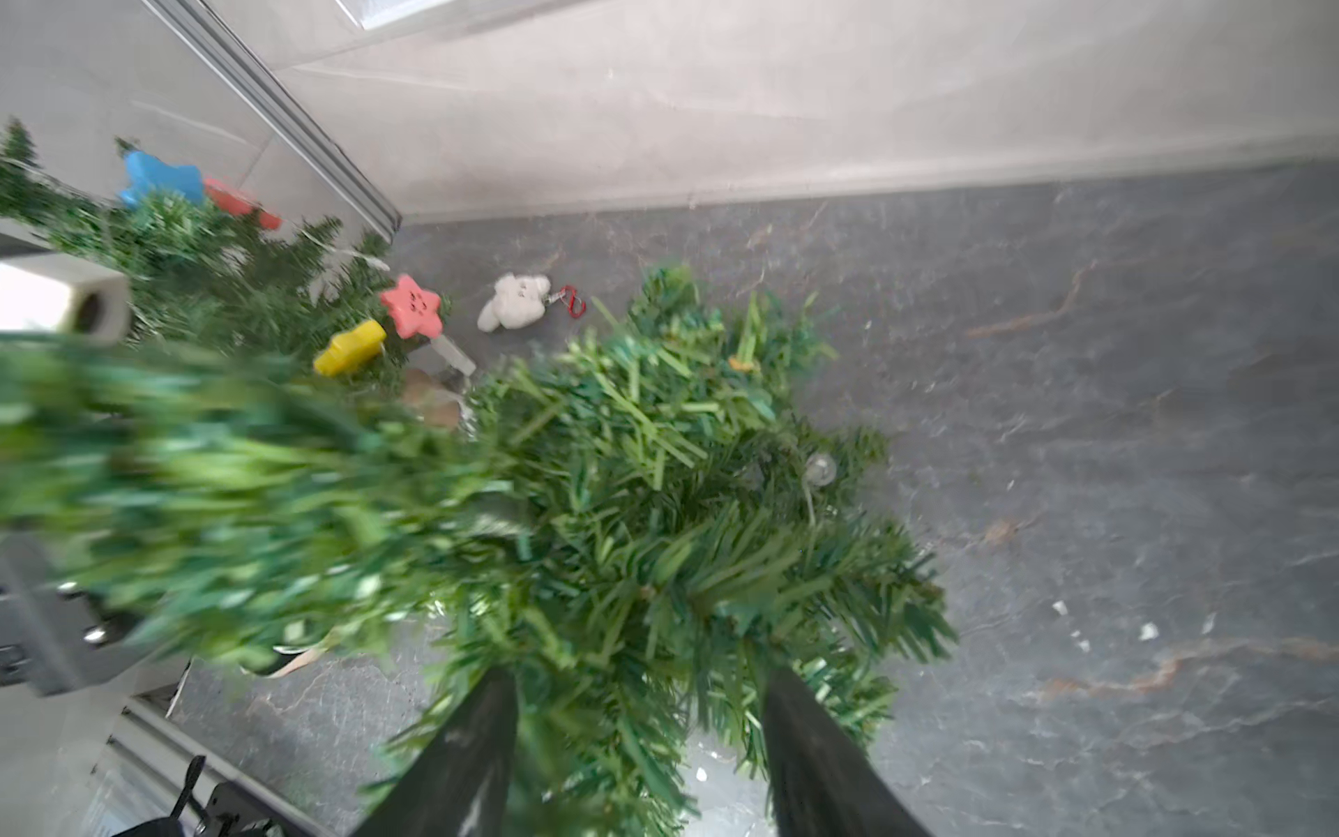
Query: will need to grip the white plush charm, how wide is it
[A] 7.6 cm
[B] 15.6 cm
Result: A
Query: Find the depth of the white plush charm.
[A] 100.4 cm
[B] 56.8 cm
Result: B
